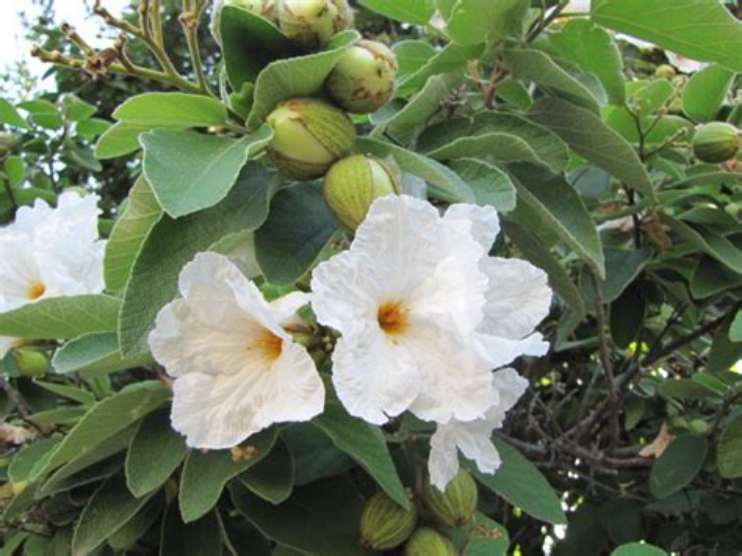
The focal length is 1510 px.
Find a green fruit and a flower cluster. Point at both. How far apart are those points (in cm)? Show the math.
Green fruit: pixel (309, 137), depth ~ 39.2 cm
Flower cluster: pixel (382, 328), depth ~ 38.7 cm
Difference in the image plane ~ 5.3 cm
Depth difference = 39.2 - 38.7 = 0.5 cm
Total distance = sqrt(difference in the image plane**2 + depth difference**2) = sqrt(5.3**2 + 0.5**2) = 5.3 cm
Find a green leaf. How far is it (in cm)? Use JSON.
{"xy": [183, 249], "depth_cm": 39.5}
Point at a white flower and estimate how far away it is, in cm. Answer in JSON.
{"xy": [428, 312], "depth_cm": 38.3}
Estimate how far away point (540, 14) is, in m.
0.49
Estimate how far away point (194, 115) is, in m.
0.41
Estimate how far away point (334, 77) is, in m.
0.40
